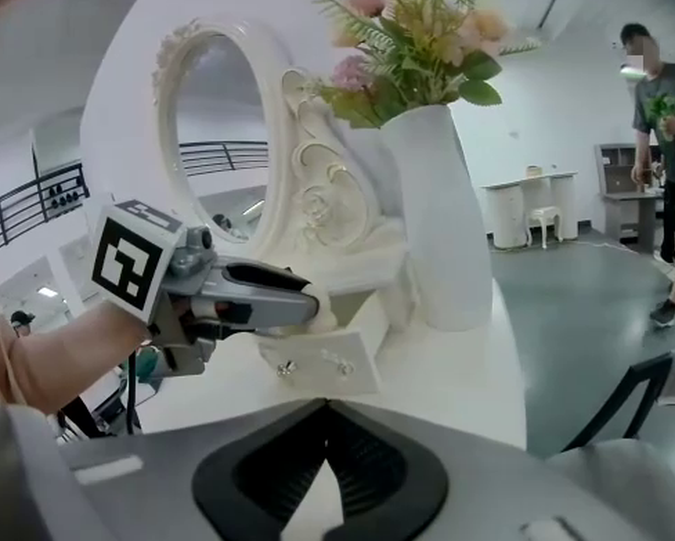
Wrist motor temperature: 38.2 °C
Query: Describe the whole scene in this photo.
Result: A hand-held gripper with a black and white marker cube reaches toward an open drawer on a white vanity table with an ornate oval mirror. A tall white vase of flowers stands beside the mirror, and the black jaws of another gripper are at the bottom of the view. In the background there is a large room with a grey-green floor, some furniture and a person standing on the right.
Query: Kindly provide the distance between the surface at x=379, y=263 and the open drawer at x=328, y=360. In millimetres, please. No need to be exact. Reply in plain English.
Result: It's about 140 millimetres.
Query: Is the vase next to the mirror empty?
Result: No, it holds flowers.
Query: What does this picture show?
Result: It shows a gripper reaching toward an open drawer on a white vanity with an oval mirror and a vase of flowers.
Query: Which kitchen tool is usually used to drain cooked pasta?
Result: A colander.
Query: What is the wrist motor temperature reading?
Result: 38.2 °C
